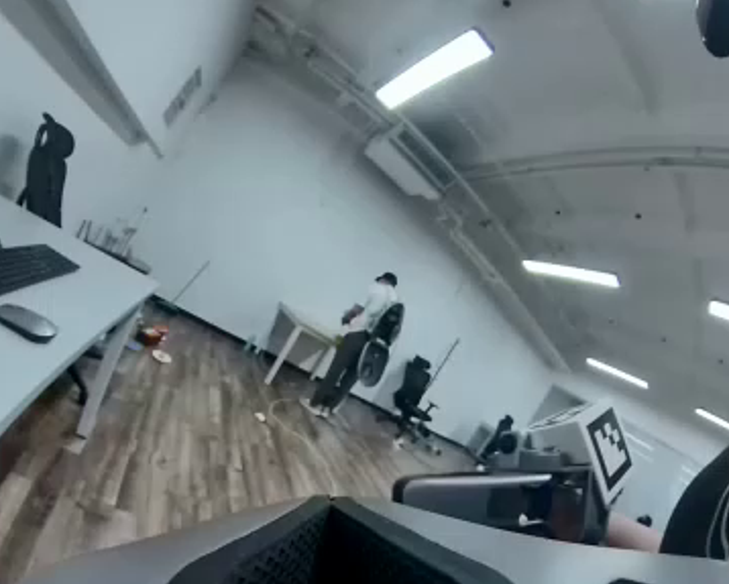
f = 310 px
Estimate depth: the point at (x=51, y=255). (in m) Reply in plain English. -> 0.55 metres from the camera.
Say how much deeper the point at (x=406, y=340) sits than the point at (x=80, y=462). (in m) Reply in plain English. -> 3.91 metres, approximately.
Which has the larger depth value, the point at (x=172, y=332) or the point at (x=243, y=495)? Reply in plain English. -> The more distant is the point at (x=172, y=332).
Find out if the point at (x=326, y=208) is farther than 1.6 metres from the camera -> Yes.
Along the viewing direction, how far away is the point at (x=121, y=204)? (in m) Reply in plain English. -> Approximately 2.61 metres.
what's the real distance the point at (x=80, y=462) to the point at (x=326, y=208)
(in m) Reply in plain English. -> Around 3.58 metres.
